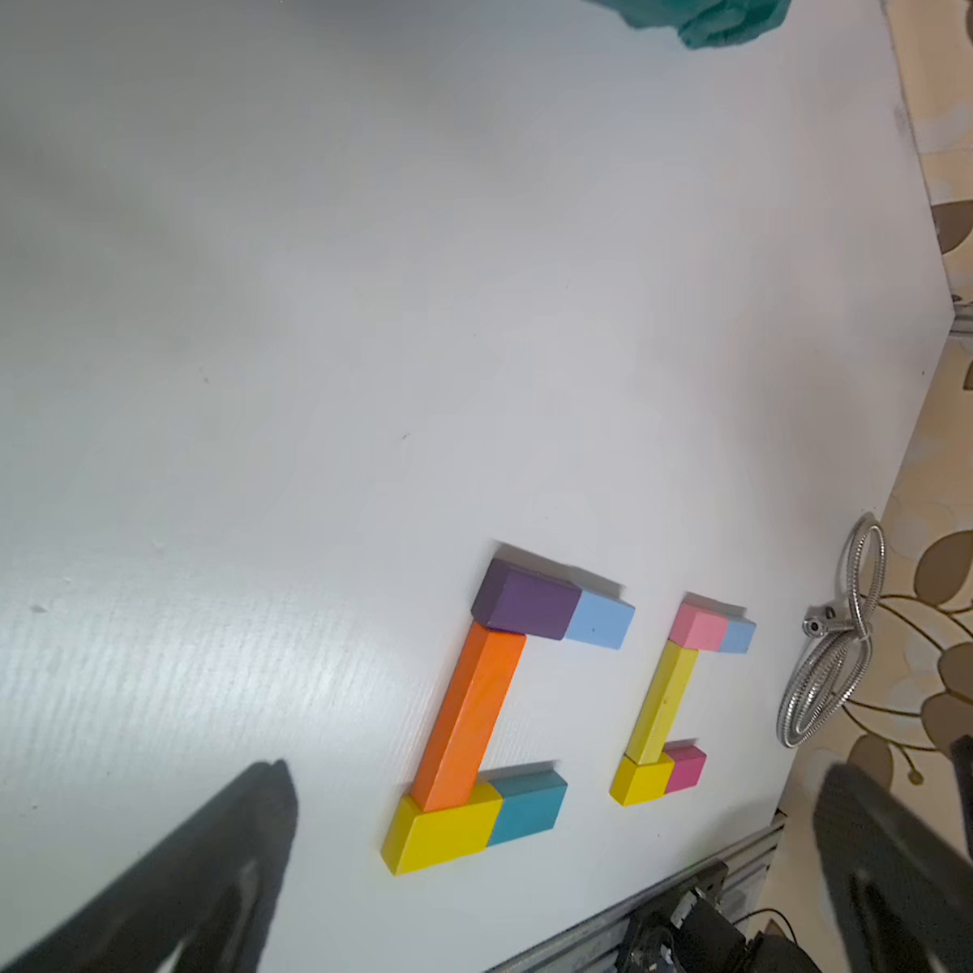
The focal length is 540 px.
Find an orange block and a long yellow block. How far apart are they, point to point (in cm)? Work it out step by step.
Orange block: at (490, 657), depth ≈ 27.1 cm
Long yellow block: at (430, 836), depth ≈ 27.2 cm
Gap in the image plane ≈ 9.0 cm
Depth gap = 27.2 − 27.1 = 0.1 cm
Straight-line distance = √(gap in the image plane² + depth gap²) = √(9.0² + 0.1²) = 9.0 cm
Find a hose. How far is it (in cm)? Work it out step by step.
Position in the image: (836, 657)
Edge pixels: (811, 734), (872, 514)
Span in the image = √((872 − 811)² + (734 − 514)²) = 228 px
Actual span ≈ 27.2 cm
Depth = focal length × actual span / span in the image = 540 × 27.2 / 228 = 64.4 cm
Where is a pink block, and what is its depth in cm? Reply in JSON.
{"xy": [700, 626], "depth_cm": 41.7}
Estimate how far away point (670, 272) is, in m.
0.311
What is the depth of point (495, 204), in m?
0.226
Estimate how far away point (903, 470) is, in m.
0.802
